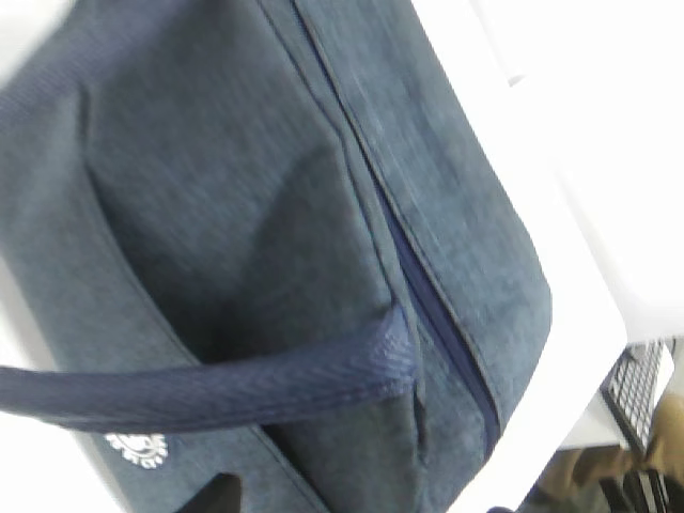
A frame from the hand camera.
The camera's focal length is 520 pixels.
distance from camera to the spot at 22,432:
10.5 inches
